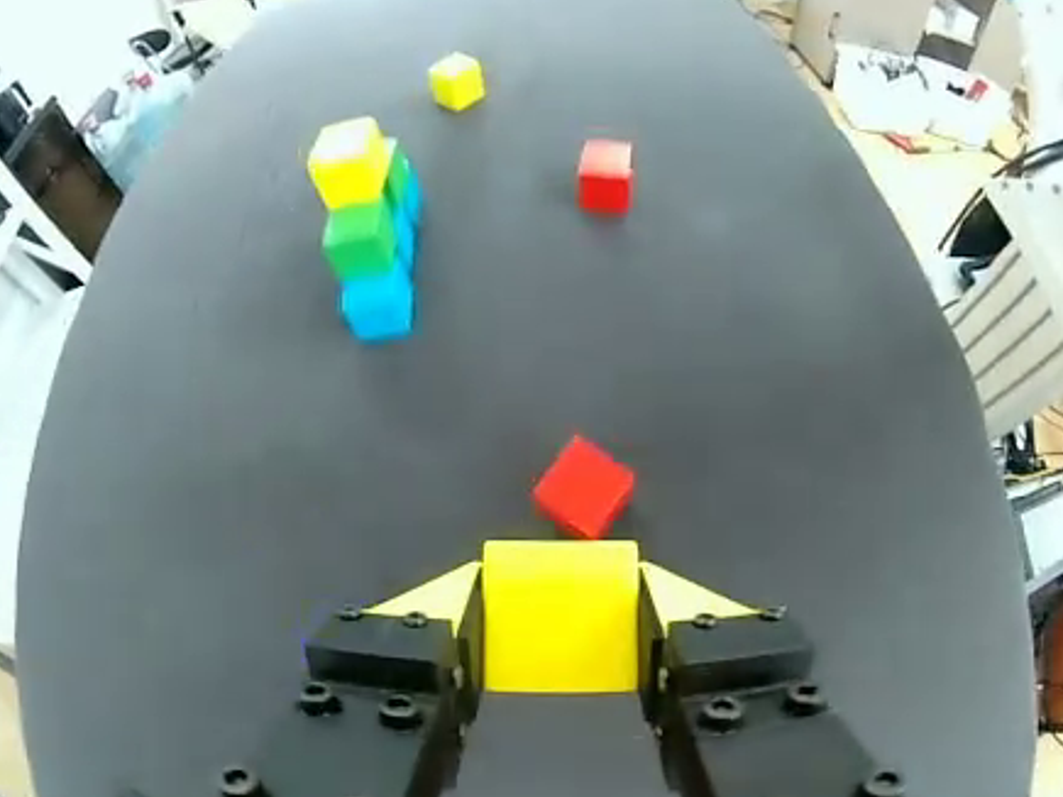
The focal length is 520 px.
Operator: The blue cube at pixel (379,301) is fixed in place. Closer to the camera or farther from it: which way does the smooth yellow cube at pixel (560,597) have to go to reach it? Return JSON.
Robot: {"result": "farther"}
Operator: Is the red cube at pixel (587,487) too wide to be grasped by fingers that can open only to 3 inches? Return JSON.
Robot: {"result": false}
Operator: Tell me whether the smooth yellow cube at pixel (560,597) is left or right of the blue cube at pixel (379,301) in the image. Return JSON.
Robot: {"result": "right"}
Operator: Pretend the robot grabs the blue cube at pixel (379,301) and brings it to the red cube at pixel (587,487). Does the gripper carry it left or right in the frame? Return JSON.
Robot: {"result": "right"}
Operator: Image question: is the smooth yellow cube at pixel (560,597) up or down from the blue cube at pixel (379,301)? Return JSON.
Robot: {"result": "down"}
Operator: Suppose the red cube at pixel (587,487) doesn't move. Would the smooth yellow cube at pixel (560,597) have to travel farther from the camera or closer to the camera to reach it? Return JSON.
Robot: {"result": "farther"}
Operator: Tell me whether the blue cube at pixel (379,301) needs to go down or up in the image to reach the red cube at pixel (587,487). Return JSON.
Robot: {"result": "down"}
